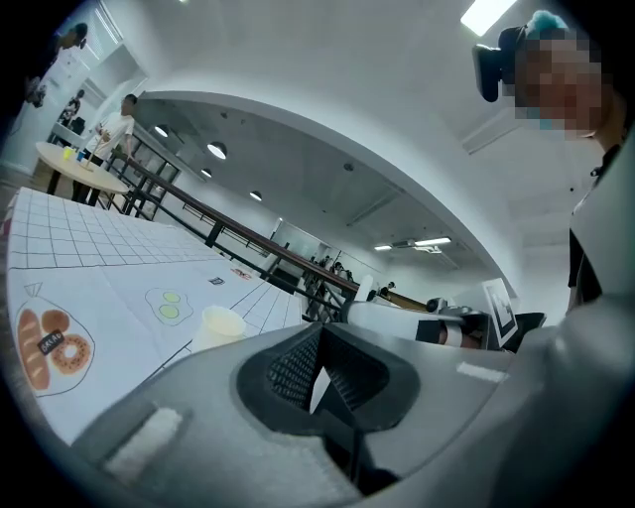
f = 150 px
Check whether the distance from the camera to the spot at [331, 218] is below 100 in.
No.
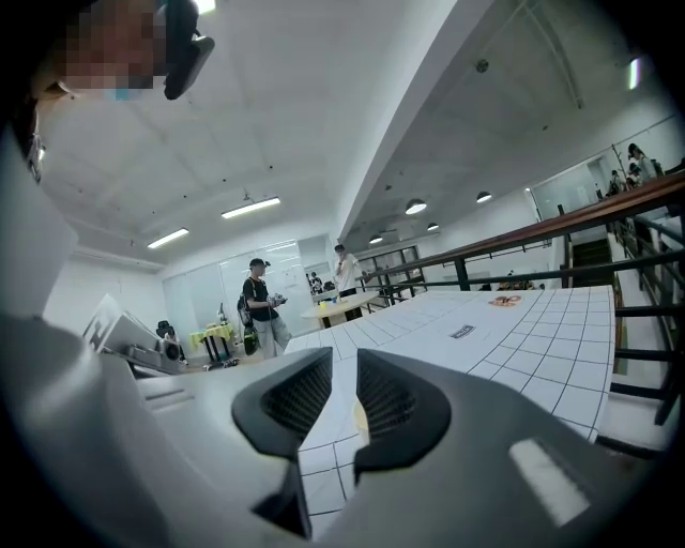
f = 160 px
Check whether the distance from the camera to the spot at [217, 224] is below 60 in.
No.
